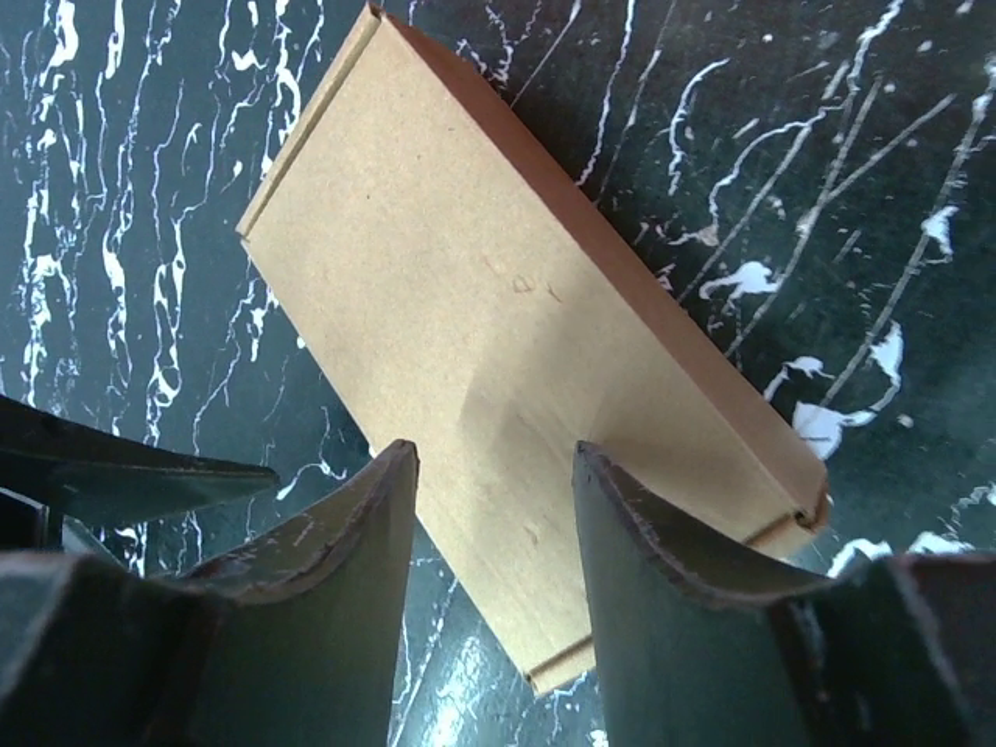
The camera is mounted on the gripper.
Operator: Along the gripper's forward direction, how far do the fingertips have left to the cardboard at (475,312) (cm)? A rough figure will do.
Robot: 4
